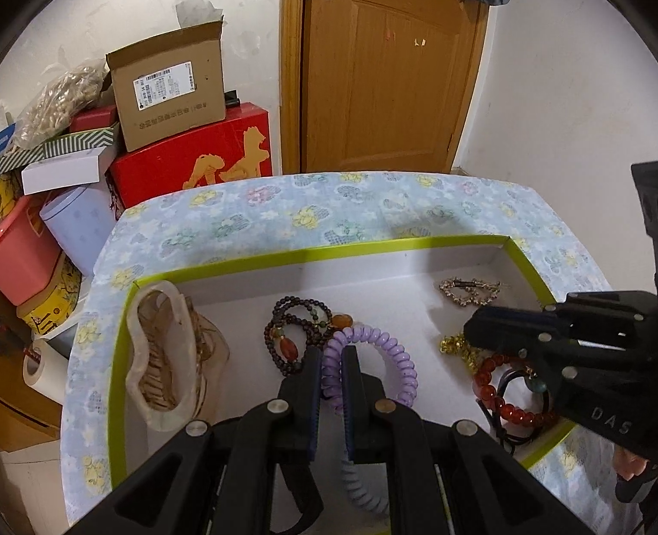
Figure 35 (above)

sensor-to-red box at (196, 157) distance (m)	0.52
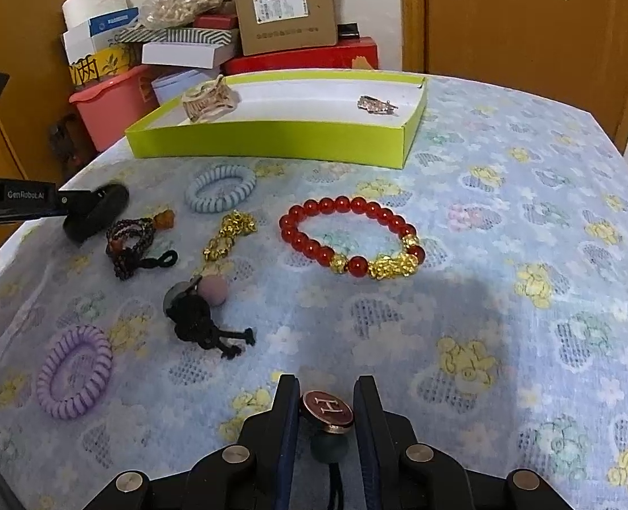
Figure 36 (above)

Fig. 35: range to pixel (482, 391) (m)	0.12
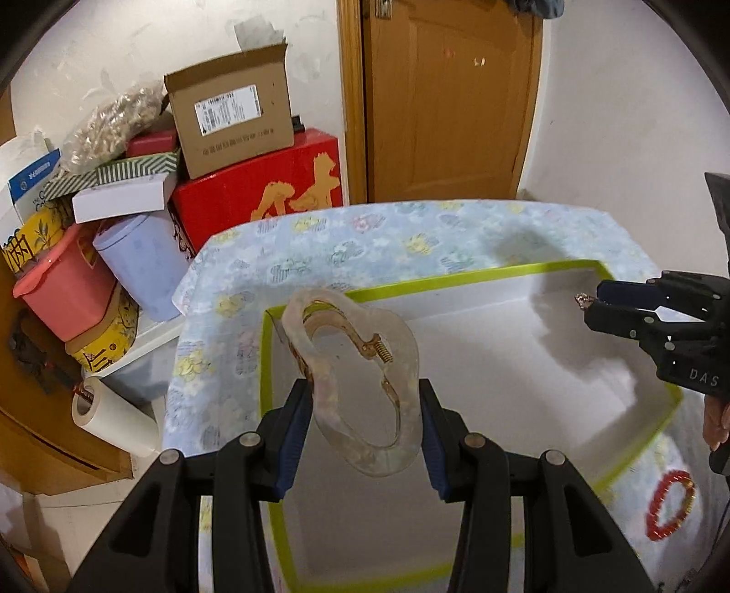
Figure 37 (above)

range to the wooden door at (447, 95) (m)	0.67
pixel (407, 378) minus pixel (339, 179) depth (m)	-0.54
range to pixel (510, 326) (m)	0.18
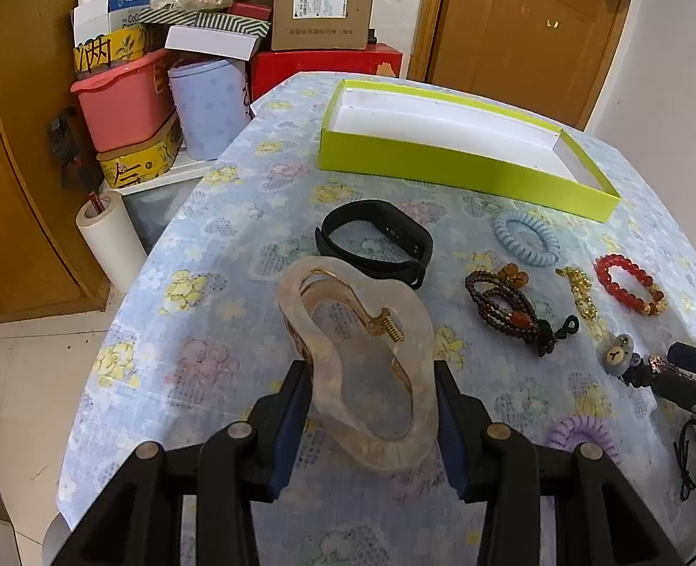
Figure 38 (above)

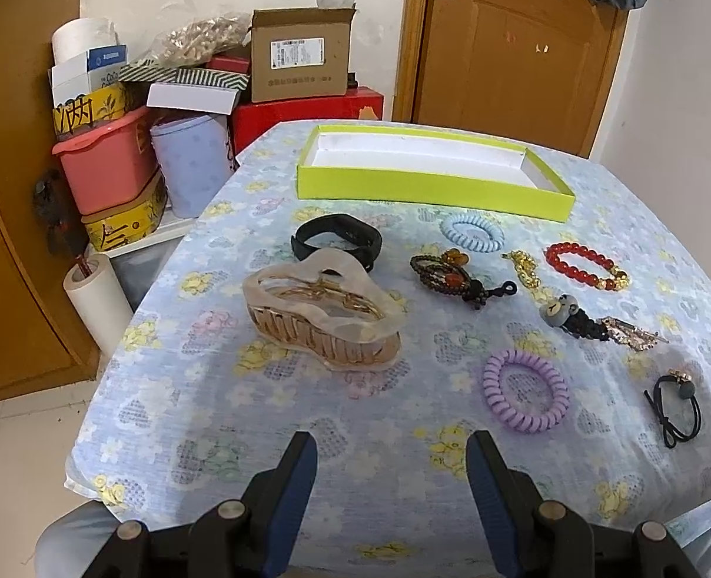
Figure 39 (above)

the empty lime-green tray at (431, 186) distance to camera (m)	0.32
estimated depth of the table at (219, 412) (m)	0.16
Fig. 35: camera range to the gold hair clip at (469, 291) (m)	0.17
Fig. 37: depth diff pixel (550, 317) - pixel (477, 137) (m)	-0.66
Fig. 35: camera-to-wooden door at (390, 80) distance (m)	0.74
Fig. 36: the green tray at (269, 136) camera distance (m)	0.26
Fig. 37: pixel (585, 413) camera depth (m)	0.13
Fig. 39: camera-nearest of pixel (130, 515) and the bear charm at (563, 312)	pixel (130, 515)
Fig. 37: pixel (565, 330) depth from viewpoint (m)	0.17
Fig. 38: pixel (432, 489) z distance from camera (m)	0.11
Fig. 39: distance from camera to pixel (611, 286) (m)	0.25
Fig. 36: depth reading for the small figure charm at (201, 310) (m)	0.15
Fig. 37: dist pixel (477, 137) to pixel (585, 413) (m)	1.07
